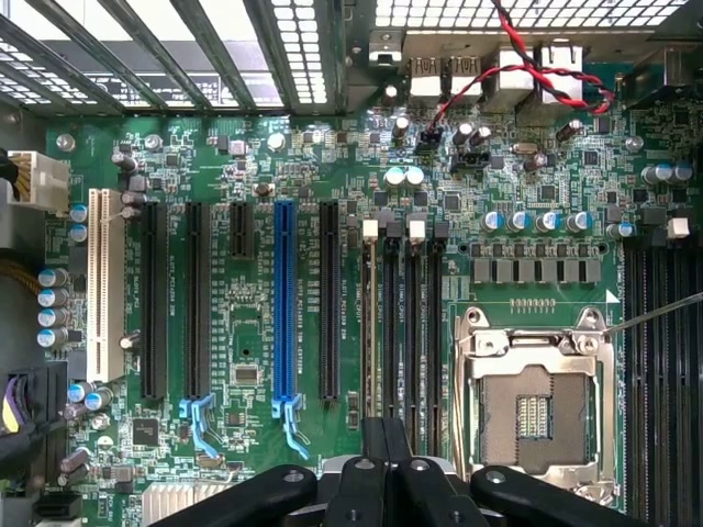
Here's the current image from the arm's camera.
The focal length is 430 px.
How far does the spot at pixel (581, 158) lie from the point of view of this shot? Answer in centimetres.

I'd estimate 20.6 centimetres.

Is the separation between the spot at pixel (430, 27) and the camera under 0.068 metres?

No.

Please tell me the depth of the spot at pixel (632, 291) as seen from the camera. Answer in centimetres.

Roughly 20.3 centimetres.

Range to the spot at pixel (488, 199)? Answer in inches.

The depth is 8.1 inches.

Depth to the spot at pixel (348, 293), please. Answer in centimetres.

Its depth is about 20.4 centimetres.

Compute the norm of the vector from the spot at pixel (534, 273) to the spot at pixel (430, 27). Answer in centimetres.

It comes to 11.6 centimetres.

